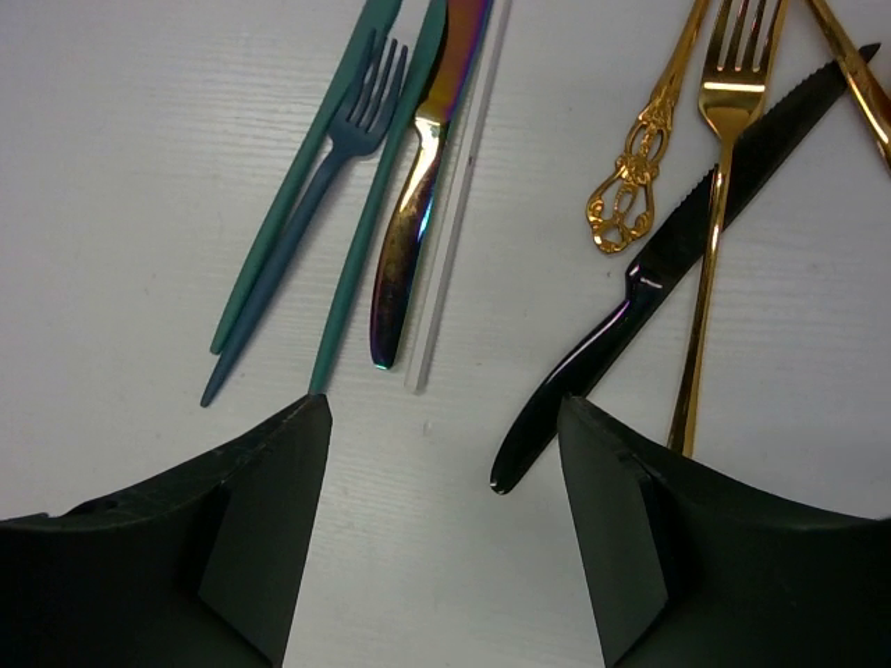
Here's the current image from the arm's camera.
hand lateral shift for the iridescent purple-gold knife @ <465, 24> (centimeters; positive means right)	0.9
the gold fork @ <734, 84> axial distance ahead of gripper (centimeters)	12.0
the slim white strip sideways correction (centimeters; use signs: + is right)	0.4
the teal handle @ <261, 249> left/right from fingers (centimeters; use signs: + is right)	-7.8
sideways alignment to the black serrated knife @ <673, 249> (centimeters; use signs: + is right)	8.8
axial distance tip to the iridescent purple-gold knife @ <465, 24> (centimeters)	15.2
